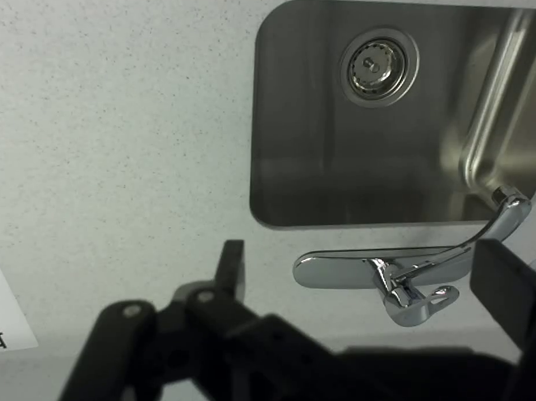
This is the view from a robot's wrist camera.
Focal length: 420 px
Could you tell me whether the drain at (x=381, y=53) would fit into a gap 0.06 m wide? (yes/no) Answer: No.
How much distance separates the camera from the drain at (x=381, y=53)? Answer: 0.591 m.
